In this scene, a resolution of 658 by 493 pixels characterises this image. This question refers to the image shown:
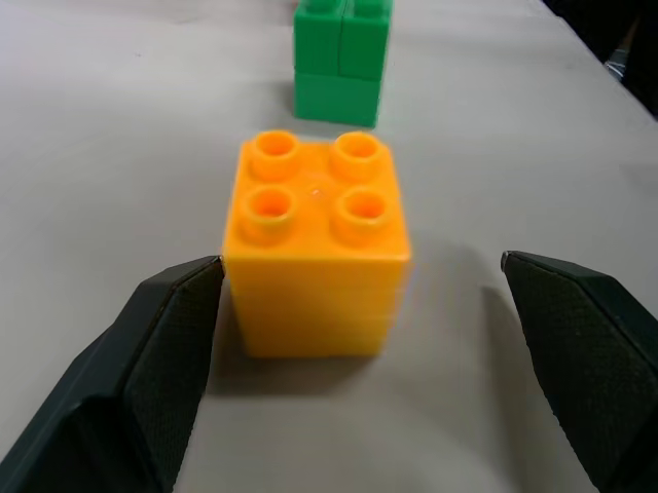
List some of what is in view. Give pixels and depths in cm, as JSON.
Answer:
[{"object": "yellow-orange cube", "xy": [316, 241], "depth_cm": 7.1}]

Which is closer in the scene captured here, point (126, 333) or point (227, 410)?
point (126, 333)

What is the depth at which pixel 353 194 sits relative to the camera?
2.96 inches

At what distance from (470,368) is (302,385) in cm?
3.8

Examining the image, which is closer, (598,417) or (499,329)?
(598,417)

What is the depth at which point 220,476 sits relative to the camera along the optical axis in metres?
0.074

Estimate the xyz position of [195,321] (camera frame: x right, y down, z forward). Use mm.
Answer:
(-26, 15, 79)

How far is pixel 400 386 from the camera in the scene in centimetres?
8.8

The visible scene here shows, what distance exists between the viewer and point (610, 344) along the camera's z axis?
6.3 cm

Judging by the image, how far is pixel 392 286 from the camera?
7.4 cm

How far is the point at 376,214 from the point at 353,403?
40 millimetres

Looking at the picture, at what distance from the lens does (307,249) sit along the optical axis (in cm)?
7.0

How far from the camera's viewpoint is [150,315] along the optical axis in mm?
66

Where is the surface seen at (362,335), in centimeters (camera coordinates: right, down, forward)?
(0.7, 1.9, 8.4)

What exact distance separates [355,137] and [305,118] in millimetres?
72

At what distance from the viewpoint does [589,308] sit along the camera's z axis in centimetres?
6.8

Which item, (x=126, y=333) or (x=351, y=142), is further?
(x=351, y=142)

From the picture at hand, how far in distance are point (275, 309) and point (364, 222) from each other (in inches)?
0.96
